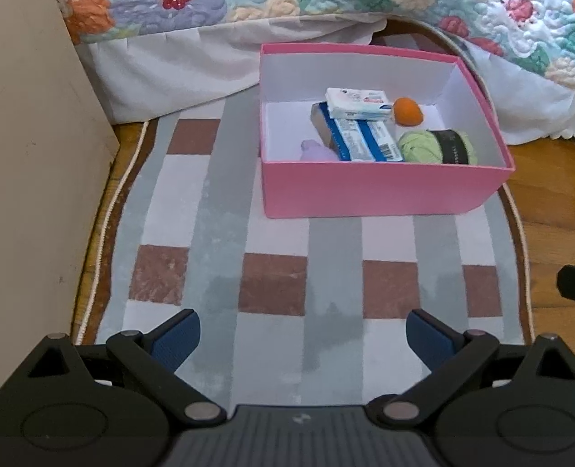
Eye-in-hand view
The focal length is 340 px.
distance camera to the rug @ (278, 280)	14.0 inches
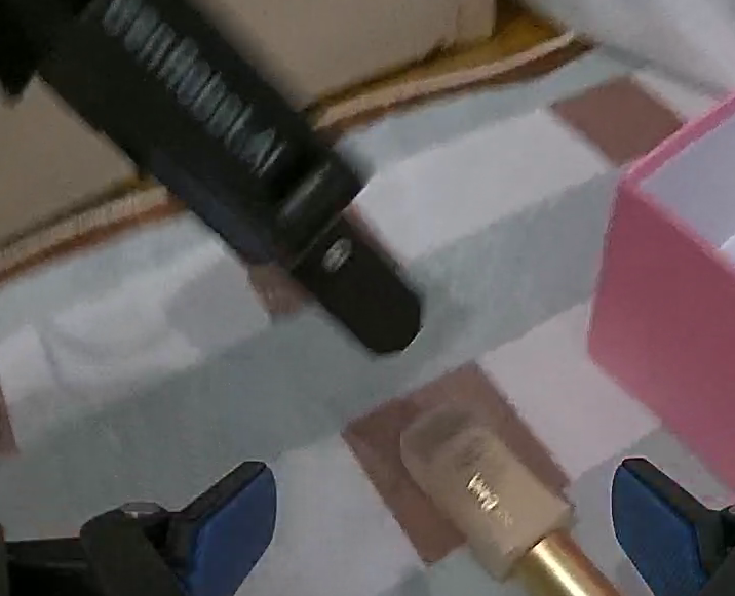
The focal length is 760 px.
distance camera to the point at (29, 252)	15.1 inches
